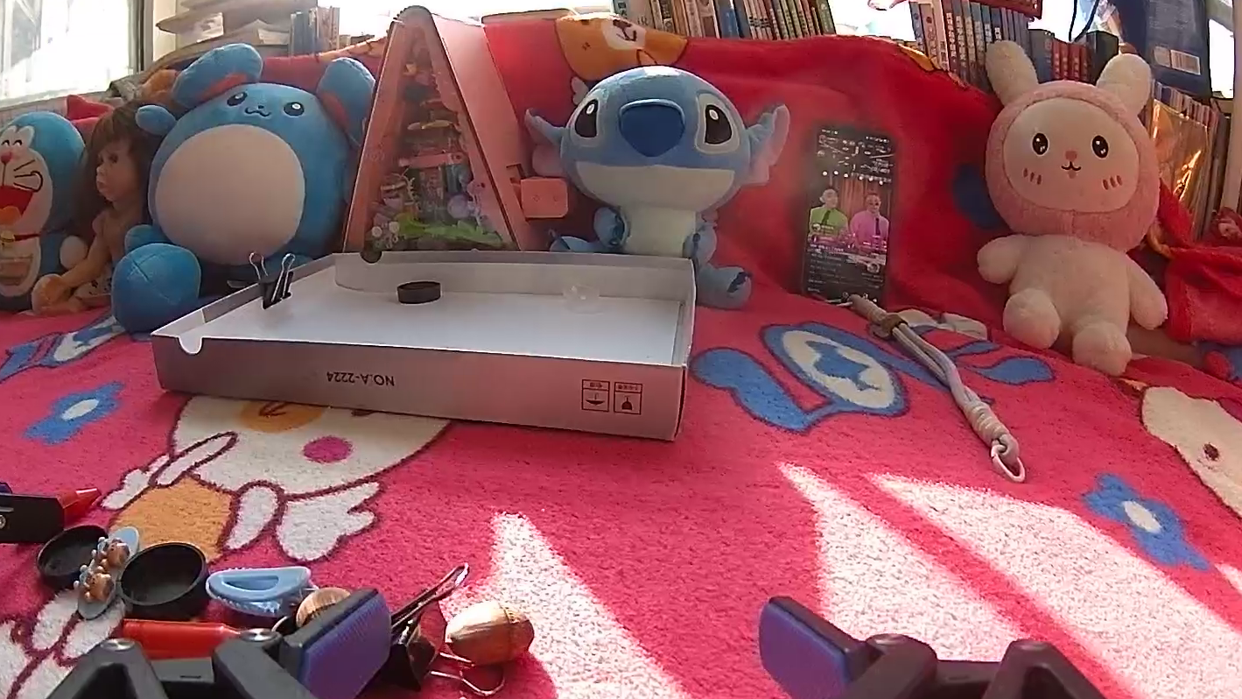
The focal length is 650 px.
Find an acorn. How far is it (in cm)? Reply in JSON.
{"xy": [484, 633], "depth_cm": 16.9}
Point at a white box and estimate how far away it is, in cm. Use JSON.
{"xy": [480, 368], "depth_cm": 28.7}
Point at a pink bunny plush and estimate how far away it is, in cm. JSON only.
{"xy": [1072, 166], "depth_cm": 37.1}
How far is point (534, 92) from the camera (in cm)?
54.3
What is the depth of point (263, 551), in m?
0.212
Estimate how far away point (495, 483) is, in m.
0.257
